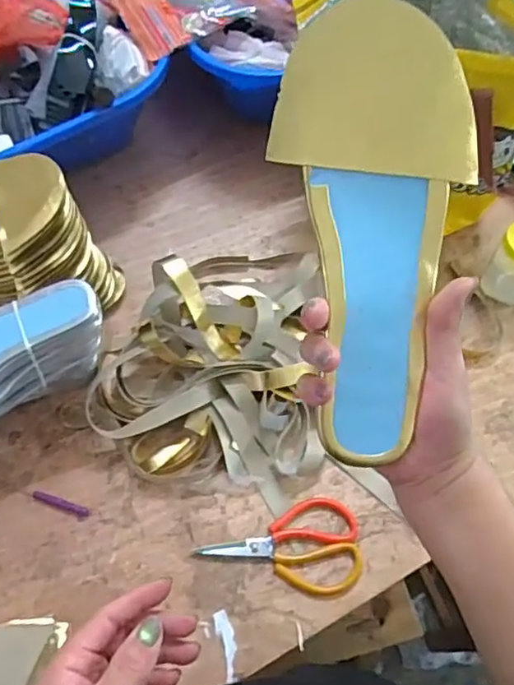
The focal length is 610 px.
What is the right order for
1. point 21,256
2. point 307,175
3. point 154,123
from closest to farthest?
1. point 307,175
2. point 21,256
3. point 154,123

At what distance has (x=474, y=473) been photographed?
1.212 ft

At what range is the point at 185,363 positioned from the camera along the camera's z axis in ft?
2.523

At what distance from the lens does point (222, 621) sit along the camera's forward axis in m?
0.670

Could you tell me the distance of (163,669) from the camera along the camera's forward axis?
15.12 inches

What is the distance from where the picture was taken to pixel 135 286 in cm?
88.3

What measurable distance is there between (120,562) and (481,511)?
1.548 feet

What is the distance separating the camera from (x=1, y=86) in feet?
2.806

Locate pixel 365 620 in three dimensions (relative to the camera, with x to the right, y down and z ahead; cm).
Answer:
(16.6, 42.7, 92.1)

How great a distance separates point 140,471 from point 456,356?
49.0 centimetres

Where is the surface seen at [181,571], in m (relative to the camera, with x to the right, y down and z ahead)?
(-0.088, 0.265, 0.694)

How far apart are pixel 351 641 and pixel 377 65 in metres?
0.825

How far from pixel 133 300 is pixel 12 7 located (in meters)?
0.438

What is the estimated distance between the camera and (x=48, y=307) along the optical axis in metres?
0.670

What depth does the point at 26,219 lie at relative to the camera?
71.0 centimetres

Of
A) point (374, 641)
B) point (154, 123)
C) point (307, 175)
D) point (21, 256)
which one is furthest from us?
point (154, 123)

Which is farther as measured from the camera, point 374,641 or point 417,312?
point 374,641

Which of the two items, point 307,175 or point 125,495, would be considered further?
point 125,495

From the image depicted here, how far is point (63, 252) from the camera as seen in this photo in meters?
0.746

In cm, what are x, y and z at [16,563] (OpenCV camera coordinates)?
(-28.2, 26.0, 70.1)

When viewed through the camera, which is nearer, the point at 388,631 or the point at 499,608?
the point at 499,608

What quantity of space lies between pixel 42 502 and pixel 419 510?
51.5 centimetres

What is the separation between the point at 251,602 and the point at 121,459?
0.780 feet
